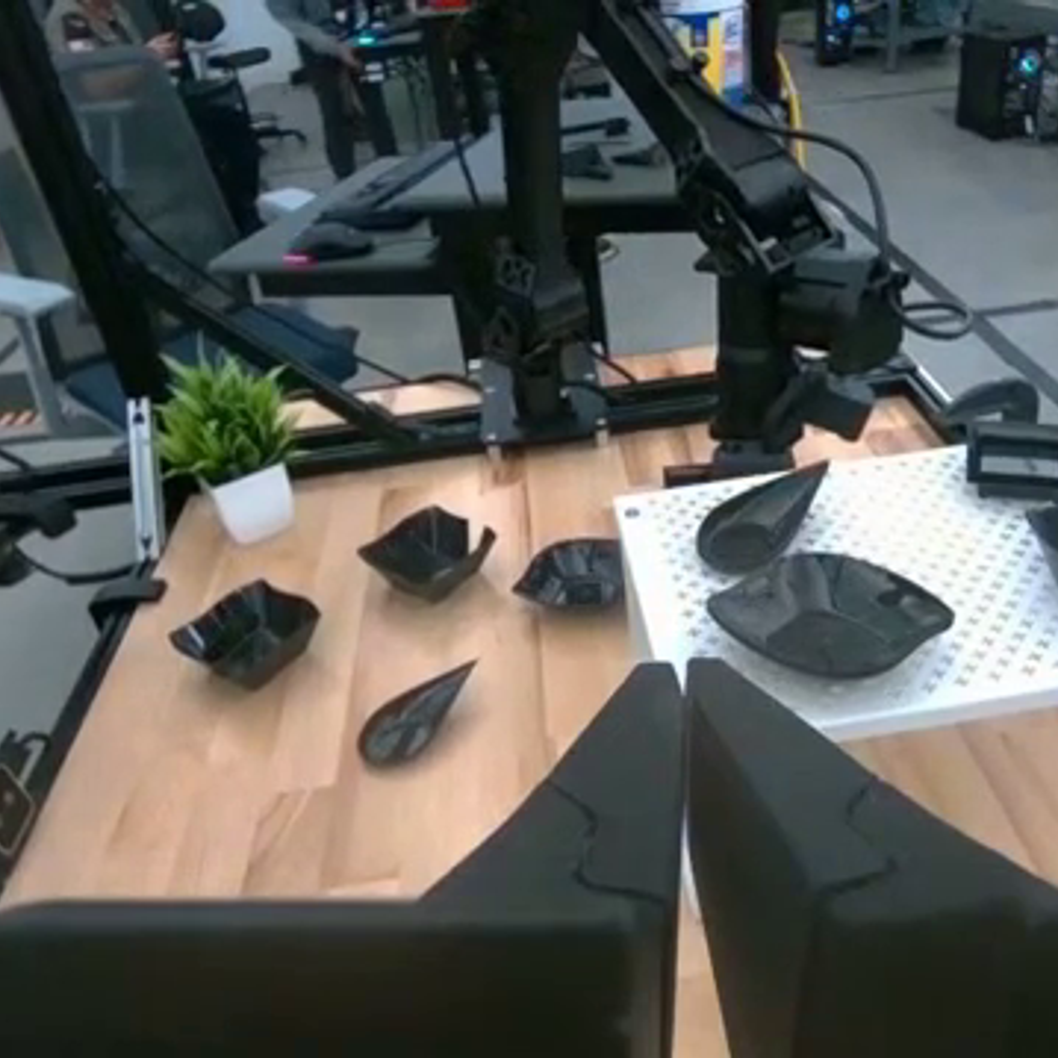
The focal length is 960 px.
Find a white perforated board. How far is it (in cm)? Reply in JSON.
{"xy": [1030, 652], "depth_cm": 45.0}
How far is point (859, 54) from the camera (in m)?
6.40
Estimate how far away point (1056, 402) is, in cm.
255.8
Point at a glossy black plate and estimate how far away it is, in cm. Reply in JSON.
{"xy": [826, 614], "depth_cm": 44.4}
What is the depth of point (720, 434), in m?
0.71
